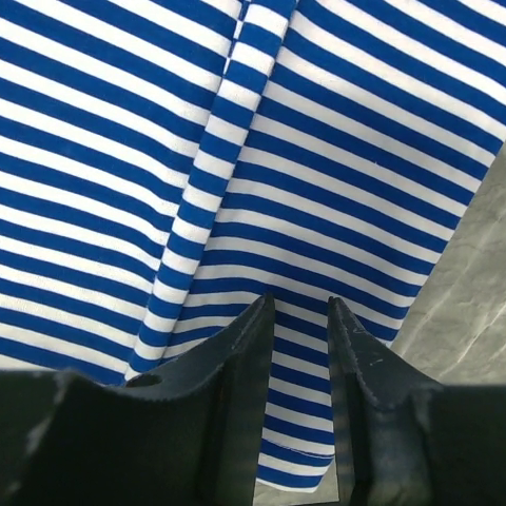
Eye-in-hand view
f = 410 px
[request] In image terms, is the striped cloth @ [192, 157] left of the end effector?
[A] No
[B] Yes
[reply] B
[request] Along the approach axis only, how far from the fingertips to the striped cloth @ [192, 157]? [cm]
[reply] 2.6cm
